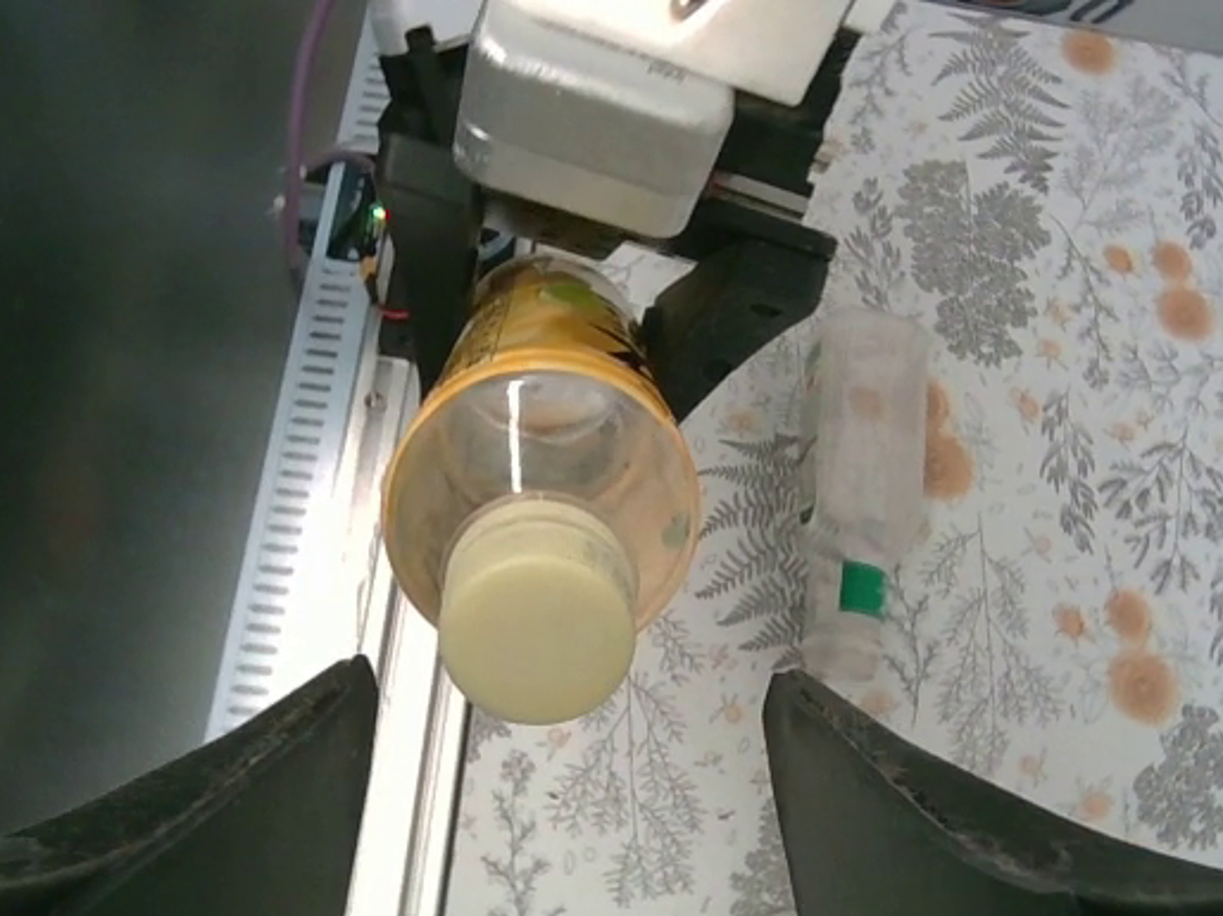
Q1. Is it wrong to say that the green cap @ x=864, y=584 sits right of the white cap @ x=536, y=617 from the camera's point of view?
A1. No

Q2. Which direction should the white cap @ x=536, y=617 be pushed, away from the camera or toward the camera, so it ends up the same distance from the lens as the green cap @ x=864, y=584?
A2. Away from the camera

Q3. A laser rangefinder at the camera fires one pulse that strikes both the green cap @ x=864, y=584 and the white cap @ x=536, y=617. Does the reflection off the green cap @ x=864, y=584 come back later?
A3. Yes

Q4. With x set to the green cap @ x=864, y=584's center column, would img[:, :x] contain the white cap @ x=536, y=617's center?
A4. Yes

